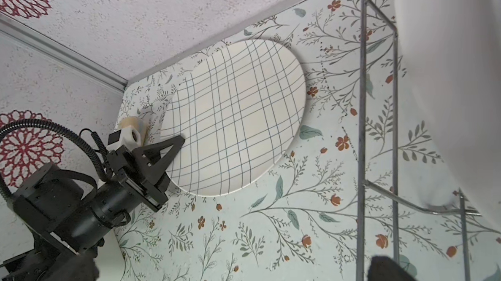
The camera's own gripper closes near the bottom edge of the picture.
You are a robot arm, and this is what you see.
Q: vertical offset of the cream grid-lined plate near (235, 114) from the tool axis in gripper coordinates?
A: Down by 12.3 cm
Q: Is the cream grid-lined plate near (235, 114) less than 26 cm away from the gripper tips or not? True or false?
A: False
